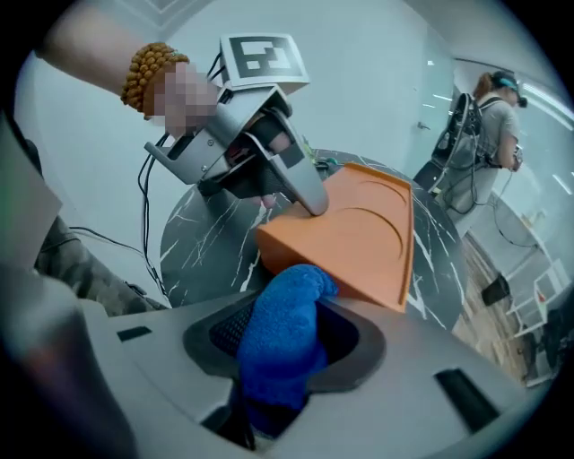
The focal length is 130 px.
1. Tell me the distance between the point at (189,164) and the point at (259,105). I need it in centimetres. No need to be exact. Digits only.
8
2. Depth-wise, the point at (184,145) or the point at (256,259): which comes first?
point at (184,145)
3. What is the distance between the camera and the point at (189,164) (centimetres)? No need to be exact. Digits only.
10
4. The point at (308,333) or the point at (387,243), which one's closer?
point at (308,333)
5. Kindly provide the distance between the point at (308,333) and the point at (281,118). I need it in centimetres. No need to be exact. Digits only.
16
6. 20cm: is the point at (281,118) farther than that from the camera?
no
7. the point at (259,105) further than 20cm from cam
no
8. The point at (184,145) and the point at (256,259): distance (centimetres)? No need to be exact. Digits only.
16
